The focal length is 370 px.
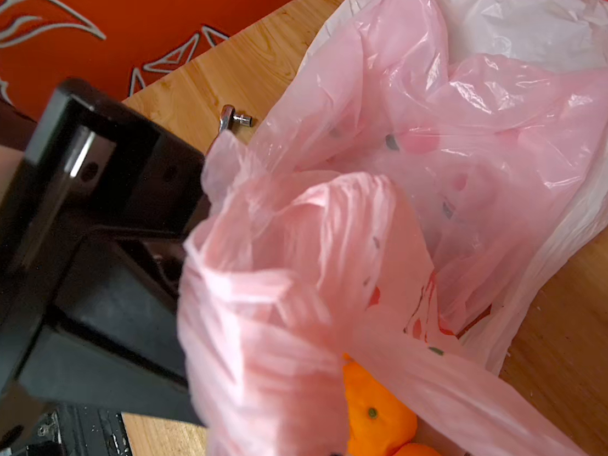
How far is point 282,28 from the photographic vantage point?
617 mm

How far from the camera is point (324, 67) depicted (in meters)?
0.43

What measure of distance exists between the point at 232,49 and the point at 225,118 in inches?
6.42

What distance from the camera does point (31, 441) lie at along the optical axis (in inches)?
14.30

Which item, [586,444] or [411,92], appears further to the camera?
[411,92]

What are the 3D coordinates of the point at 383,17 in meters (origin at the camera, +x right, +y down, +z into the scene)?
(0.090, -0.223, 0.437)

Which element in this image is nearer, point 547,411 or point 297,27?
point 547,411

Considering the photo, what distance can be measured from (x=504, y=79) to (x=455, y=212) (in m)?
0.15

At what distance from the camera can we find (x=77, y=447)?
359 millimetres

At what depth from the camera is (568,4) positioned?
0.45 metres

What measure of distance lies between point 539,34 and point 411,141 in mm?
183

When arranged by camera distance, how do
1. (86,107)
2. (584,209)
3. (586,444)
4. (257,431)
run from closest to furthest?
(257,431)
(86,107)
(586,444)
(584,209)

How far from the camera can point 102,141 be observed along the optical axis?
0.344 ft

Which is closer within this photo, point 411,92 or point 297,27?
point 411,92

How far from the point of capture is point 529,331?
1.144 feet

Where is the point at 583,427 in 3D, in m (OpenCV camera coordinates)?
(0.232, 0.156, 0.308)

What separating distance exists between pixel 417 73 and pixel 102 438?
19.86 inches

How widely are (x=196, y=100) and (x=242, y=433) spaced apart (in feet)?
1.86

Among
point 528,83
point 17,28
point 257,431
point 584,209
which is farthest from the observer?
point 17,28

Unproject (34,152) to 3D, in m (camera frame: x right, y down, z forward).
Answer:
(-0.069, -0.018, 0.092)

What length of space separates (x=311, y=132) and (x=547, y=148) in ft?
0.78

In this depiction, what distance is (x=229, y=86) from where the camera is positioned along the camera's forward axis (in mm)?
572

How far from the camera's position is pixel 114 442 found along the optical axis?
0.36 m
